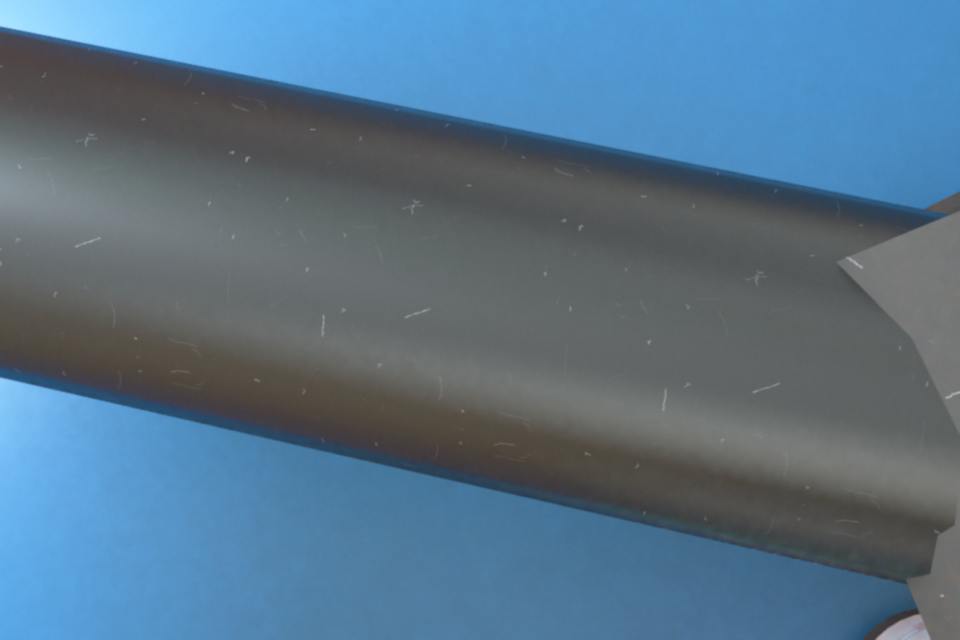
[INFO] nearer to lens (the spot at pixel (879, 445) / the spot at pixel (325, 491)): the spot at pixel (879, 445)
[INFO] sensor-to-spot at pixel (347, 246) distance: 30.9 cm
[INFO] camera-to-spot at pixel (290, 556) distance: 61.9 cm
